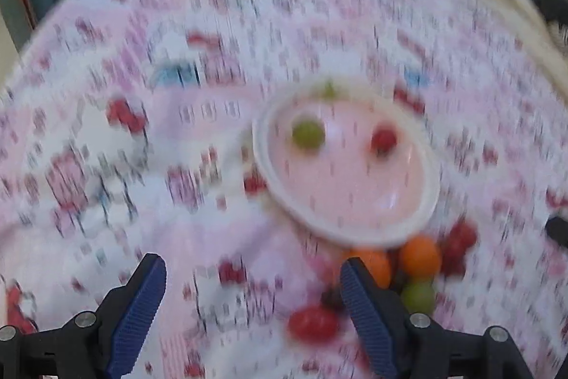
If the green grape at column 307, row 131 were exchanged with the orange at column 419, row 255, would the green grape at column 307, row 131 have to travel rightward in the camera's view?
yes
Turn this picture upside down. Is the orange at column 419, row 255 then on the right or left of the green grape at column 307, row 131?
left
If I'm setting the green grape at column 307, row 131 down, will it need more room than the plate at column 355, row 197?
no
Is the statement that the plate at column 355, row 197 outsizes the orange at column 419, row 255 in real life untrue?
no
